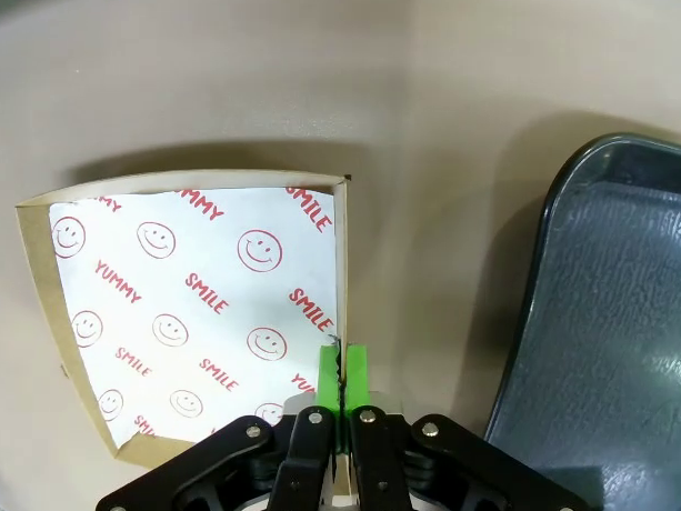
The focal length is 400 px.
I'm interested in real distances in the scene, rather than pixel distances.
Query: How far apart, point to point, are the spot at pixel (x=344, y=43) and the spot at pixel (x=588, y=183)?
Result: 10.1 cm
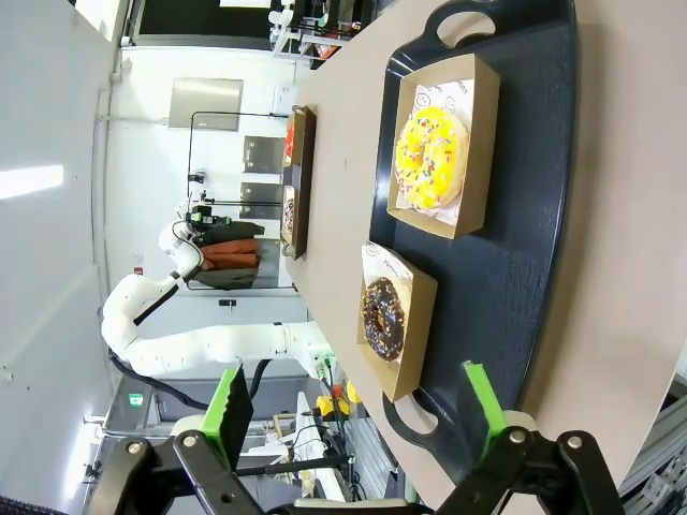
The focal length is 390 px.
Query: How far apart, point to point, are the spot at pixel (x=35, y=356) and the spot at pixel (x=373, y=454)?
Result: 273.6 cm
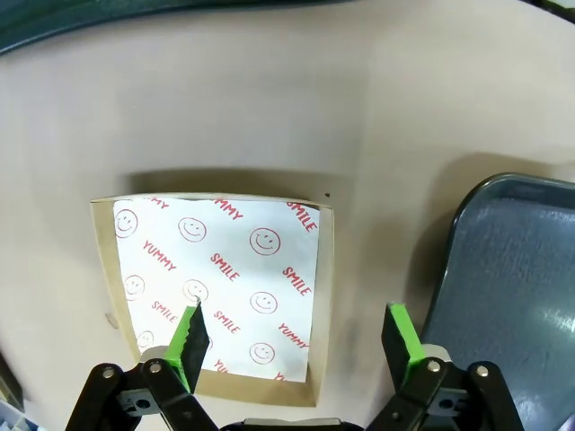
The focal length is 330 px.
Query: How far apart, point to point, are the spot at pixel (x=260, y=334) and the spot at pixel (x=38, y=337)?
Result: 26.9 cm
